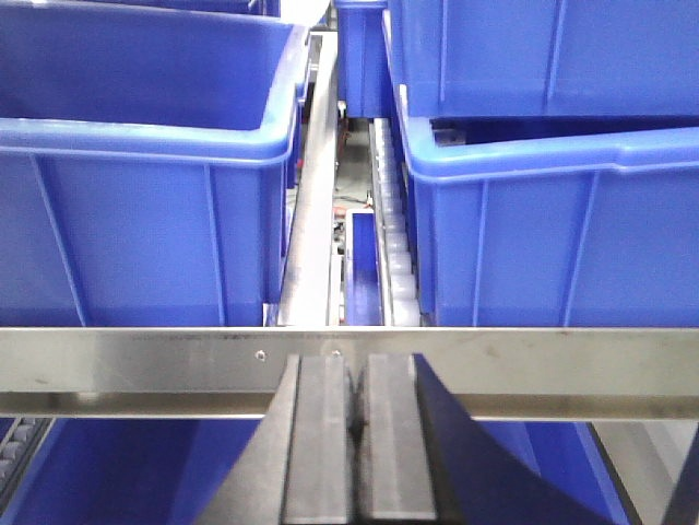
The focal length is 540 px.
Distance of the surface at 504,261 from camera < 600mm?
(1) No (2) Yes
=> (2) Yes
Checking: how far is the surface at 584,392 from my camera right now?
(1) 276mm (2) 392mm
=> (2) 392mm
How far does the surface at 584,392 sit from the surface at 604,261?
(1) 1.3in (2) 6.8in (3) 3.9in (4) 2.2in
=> (3) 3.9in
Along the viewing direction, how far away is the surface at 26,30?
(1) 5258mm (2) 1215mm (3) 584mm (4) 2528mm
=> (3) 584mm
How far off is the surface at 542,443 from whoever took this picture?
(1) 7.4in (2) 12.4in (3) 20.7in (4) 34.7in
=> (4) 34.7in
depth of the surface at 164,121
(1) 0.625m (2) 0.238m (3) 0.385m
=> (1) 0.625m
